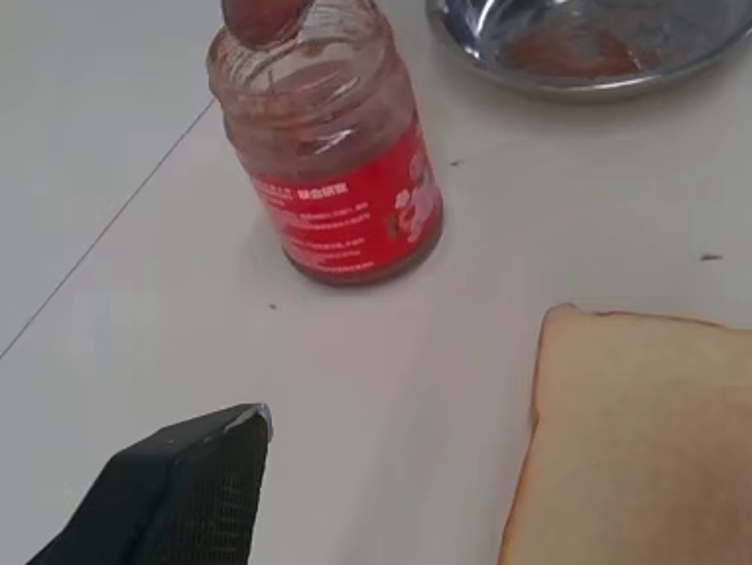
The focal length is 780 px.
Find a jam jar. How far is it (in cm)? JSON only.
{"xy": [321, 119], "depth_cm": 20.9}
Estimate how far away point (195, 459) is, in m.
0.077
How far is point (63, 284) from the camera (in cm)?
28.6
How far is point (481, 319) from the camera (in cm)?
24.4
